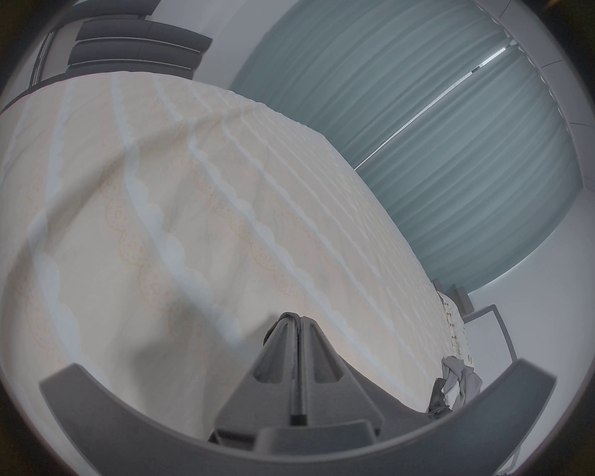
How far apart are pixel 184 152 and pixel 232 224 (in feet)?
0.309

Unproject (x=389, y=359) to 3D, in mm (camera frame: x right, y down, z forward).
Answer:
(128, 168, 169)

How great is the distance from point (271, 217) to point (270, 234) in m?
0.023

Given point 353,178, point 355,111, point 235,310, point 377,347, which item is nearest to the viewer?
point 235,310

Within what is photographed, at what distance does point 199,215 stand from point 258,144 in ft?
0.635

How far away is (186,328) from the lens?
0.230 feet

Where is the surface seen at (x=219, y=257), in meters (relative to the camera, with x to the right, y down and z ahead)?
(-0.054, 0.014, 0.107)

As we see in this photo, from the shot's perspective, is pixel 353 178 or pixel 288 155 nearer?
pixel 288 155

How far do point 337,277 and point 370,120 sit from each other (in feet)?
4.384

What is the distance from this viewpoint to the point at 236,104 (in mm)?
292

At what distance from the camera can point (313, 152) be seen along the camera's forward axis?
46.4 centimetres

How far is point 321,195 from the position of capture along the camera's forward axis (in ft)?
0.962

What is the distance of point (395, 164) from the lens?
1038mm

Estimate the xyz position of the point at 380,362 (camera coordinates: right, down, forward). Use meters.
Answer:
(0.105, 0.155, 0.155)

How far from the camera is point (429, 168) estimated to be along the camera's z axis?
36.80 inches

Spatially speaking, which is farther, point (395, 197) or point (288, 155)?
point (395, 197)

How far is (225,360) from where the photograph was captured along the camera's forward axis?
0.241 feet

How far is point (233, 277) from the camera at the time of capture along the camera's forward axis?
106 millimetres

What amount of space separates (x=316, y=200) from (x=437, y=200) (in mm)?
1319

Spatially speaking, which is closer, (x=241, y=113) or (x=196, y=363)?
(x=196, y=363)

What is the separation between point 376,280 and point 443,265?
152.9 cm

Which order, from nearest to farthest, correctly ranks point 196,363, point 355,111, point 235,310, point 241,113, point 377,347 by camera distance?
1. point 196,363
2. point 235,310
3. point 377,347
4. point 241,113
5. point 355,111

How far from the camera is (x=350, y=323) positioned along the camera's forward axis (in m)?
0.159
